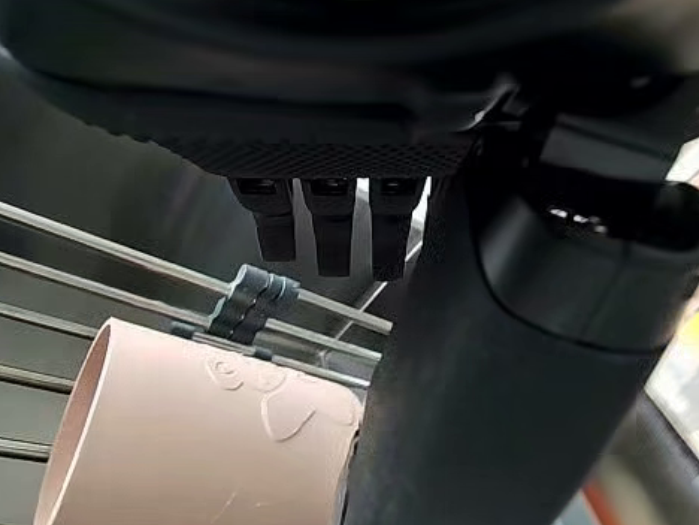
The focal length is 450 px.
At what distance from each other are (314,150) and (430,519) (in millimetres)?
69

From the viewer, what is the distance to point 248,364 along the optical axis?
206 millimetres

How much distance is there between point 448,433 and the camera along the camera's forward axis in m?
0.070

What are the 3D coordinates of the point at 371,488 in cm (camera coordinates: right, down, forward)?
(0.4, 4.4, 8.9)

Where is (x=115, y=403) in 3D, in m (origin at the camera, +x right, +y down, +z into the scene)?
(-0.082, 0.050, 0.166)

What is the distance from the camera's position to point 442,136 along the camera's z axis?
6.9 centimetres

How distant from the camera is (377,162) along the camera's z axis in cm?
8.2

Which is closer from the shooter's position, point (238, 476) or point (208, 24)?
point (208, 24)

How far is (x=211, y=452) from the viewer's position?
17.7 centimetres

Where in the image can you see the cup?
[185, 456]

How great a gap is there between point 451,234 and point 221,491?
0.159 metres

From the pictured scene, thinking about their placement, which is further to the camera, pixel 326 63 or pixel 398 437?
pixel 398 437

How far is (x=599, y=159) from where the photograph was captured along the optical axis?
2.15 inches

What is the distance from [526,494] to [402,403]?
0.92 inches

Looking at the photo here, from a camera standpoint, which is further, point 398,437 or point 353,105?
point 398,437

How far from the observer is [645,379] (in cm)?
5.8

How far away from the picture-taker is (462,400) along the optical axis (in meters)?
0.066

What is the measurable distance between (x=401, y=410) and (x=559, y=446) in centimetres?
2.5
